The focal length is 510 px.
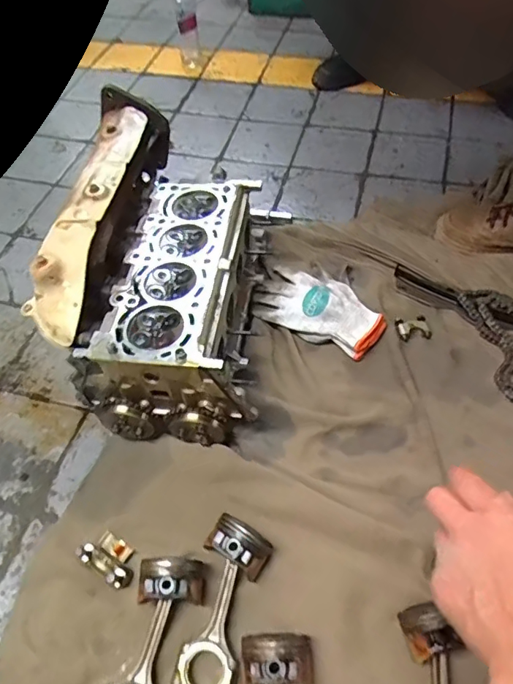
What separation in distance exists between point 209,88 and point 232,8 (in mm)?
280

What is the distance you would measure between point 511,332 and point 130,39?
3.549ft

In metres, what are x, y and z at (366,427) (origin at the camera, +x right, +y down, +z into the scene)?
(0.151, 0.117, 0.692)

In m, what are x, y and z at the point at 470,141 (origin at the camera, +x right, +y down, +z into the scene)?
(0.408, -0.383, 0.965)

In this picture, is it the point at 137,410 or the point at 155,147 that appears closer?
the point at 137,410

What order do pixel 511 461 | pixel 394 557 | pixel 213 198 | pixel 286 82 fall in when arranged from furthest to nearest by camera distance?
1. pixel 286 82
2. pixel 213 198
3. pixel 511 461
4. pixel 394 557

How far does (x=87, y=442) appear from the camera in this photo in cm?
68.5

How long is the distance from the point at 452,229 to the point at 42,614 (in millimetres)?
786

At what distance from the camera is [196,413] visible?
0.621m

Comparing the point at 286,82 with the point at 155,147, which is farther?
the point at 286,82

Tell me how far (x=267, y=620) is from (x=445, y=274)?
55.5 centimetres

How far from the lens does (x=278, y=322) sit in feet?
2.506

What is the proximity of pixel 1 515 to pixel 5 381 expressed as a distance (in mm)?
198

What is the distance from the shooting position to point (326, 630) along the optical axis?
534 millimetres

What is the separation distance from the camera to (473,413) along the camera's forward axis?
686 mm

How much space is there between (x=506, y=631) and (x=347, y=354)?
0.471 m

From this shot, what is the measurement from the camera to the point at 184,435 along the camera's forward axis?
646 mm

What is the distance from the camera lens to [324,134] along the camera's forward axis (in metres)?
1.011

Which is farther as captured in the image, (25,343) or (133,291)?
(25,343)

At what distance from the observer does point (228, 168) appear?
986 mm

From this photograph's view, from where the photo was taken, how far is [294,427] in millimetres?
683

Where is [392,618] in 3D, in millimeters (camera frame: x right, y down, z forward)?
(144, 292, 533)

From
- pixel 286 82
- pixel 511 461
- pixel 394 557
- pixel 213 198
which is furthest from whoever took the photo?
pixel 286 82
